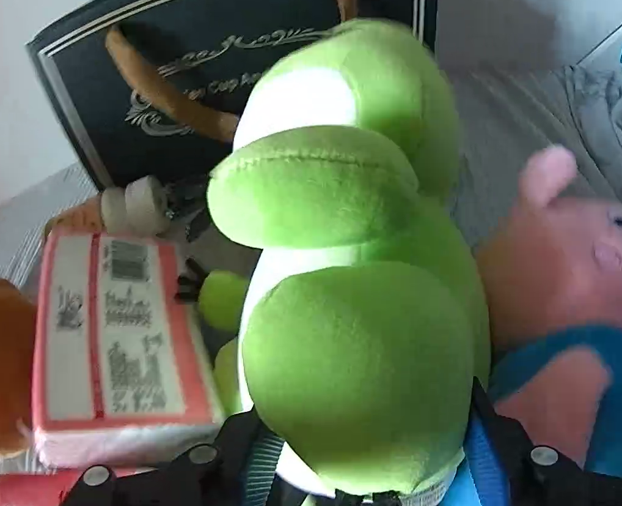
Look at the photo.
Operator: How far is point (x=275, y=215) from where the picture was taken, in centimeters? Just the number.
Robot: 10.6
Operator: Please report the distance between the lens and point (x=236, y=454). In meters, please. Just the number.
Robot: 0.078
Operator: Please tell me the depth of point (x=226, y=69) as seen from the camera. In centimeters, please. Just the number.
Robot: 20.4
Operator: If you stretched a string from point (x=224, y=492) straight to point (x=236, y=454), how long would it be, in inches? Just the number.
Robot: 0.4
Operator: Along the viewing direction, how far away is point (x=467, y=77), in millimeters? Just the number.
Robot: 368
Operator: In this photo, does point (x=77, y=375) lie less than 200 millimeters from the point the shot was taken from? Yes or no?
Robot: yes
